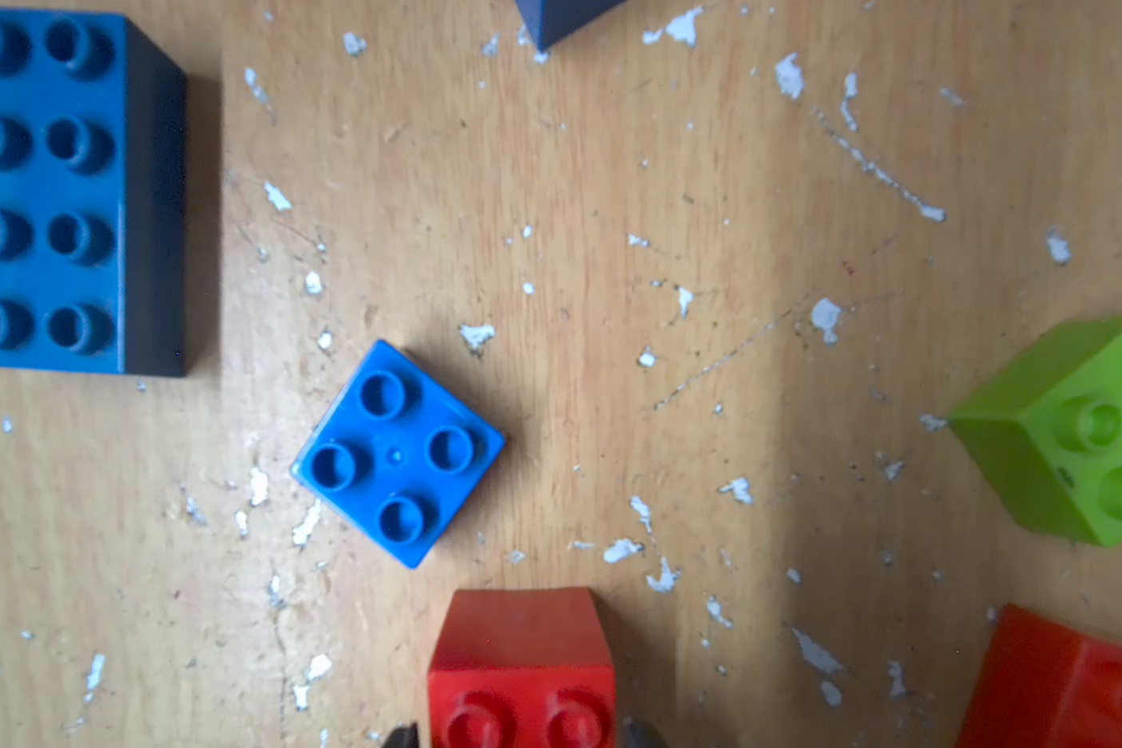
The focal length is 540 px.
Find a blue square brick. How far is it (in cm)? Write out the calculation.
Location: (399, 451)
Endpoints: (333, 405), (463, 505)
Span in the image = sqrt((463 - 333)^2 + (505 - 405)^2) = 164 px
True span: about 3.1 cm
Depth = focal length * true span / span in the image = 540 * 3.1 / 164 = 10.2 cm
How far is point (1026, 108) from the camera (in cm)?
11.4
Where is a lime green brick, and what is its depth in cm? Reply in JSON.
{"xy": [1096, 431], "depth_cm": 10.1}
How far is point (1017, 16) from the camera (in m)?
0.113
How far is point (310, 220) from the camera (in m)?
0.119
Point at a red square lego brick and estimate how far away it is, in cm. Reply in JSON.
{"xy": [522, 667], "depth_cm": 8.8}
